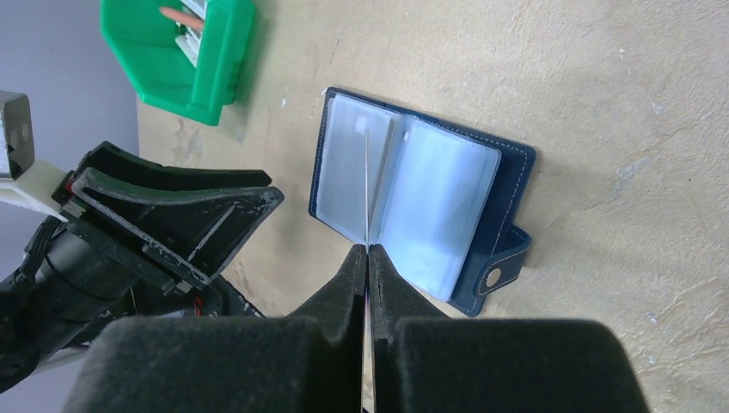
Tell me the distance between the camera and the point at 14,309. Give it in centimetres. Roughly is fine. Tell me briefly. 23 cm from the camera.
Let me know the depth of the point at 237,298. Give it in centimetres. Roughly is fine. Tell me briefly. Estimated at 44 cm.
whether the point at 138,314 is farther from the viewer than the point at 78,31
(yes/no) no
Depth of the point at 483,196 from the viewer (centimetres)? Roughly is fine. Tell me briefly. The camera is 19 cm from the point at 483,196.
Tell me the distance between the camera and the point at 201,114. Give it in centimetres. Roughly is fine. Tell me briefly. Depth: 35 cm.
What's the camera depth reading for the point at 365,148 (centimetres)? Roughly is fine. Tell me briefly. Close to 25 cm.
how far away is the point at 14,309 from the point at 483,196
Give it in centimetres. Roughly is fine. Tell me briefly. They're about 29 cm apart.
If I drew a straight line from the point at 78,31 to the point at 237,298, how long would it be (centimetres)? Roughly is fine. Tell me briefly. Looks like 49 cm.
